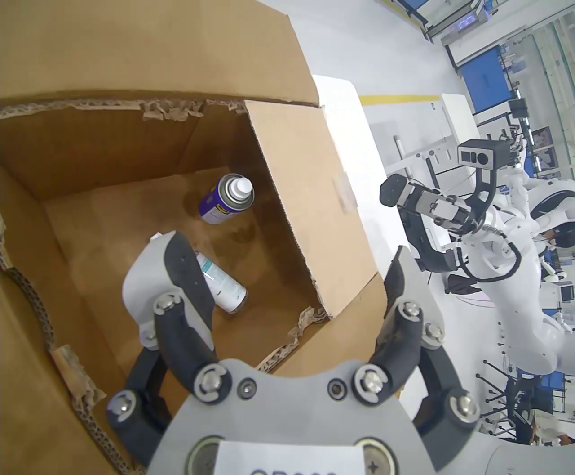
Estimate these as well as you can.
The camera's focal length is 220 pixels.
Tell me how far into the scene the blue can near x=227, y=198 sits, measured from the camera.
about 23.2 cm
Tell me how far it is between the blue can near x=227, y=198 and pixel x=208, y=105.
about 8.7 cm
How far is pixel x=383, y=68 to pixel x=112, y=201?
about 305.5 cm
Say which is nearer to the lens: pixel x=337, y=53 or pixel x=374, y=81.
pixel x=337, y=53
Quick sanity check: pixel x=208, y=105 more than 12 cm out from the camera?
yes
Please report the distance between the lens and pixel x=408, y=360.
about 6.6 cm
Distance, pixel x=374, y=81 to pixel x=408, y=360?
about 277.6 cm
